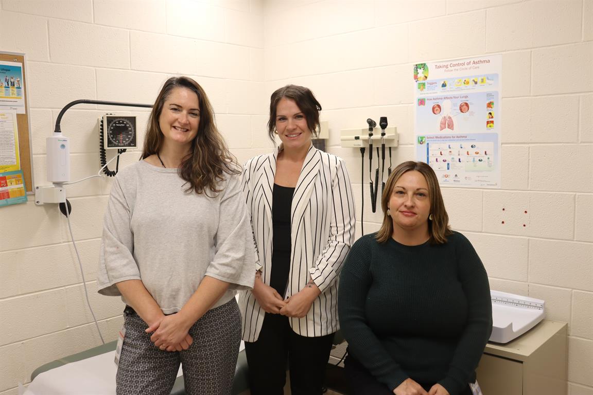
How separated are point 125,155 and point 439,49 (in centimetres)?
176

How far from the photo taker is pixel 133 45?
277cm

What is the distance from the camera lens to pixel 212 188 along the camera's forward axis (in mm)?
1653

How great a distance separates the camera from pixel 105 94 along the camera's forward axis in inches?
104

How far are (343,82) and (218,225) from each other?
1728mm

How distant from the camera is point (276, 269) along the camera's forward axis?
1.88m

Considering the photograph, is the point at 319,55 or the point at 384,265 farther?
the point at 319,55

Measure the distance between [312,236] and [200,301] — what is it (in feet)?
1.66

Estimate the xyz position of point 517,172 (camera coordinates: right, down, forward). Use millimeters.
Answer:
(1071, -123, 2449)

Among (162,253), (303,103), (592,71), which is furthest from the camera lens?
(592,71)

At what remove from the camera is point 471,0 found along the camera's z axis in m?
2.54

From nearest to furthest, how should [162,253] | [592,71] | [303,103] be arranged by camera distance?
[162,253] < [303,103] < [592,71]

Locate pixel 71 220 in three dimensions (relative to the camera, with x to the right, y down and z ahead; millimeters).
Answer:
(-1118, 117, 2516)

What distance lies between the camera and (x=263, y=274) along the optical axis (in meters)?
1.89

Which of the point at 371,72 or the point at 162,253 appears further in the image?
the point at 371,72

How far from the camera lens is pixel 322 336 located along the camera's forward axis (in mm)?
1866

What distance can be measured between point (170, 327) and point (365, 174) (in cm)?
178

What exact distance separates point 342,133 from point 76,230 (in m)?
1.56

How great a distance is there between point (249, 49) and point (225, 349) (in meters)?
2.31

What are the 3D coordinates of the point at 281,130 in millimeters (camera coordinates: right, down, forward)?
(-57, -249, 1887)

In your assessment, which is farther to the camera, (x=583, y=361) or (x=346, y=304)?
(x=583, y=361)

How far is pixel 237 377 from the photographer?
6.87ft

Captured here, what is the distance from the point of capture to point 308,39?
3.25 metres
